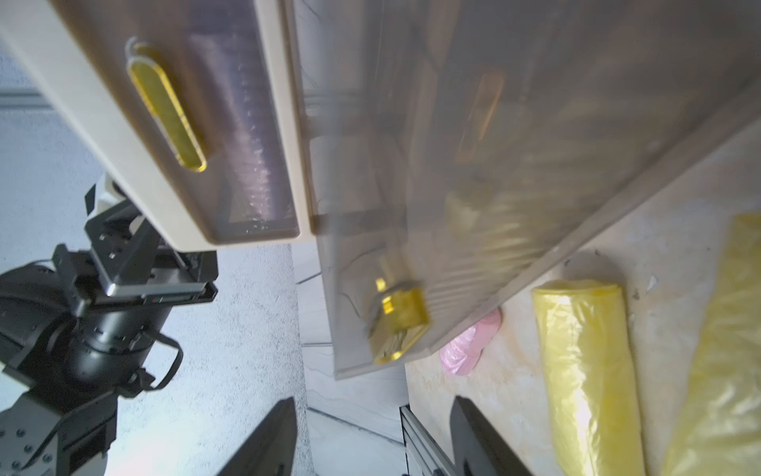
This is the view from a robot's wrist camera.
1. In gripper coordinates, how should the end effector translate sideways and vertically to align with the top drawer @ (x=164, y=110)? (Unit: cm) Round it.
10 to the left / 9 up
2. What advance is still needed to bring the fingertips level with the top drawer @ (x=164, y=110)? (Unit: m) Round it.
0.07
